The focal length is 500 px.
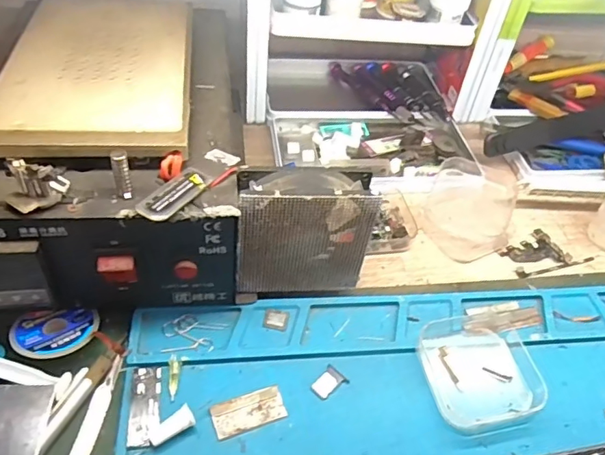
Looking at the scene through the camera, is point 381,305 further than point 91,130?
Yes

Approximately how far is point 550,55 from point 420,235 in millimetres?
305

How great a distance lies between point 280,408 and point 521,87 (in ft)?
1.361

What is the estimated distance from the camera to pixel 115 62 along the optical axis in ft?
1.046

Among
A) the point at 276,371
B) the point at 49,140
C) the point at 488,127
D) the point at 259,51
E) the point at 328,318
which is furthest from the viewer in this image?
the point at 488,127

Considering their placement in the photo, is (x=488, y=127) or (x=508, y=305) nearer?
(x=508, y=305)

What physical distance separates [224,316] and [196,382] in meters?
0.046

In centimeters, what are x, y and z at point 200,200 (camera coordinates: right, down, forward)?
(-5.4, -1.4, 26.3)

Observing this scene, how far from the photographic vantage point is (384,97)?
487 mm

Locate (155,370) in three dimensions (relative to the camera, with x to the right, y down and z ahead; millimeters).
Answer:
(-82, 80, 281)

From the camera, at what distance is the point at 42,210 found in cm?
24.3

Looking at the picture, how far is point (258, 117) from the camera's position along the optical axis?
17.99 inches

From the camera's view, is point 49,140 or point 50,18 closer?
point 49,140

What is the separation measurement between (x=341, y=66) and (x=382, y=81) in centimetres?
4.7

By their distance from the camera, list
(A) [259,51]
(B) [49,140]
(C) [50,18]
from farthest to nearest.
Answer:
(A) [259,51] > (C) [50,18] > (B) [49,140]

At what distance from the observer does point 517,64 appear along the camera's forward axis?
51.9 centimetres

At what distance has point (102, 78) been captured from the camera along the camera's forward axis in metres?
0.304

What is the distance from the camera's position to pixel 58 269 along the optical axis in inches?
10.60

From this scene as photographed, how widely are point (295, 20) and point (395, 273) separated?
21.8cm

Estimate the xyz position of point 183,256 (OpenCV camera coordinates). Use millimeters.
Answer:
(-65, 16, 275)

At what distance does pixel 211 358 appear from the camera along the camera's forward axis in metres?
0.290

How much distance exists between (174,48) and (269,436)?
0.251 meters

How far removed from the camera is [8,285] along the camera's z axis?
0.261m
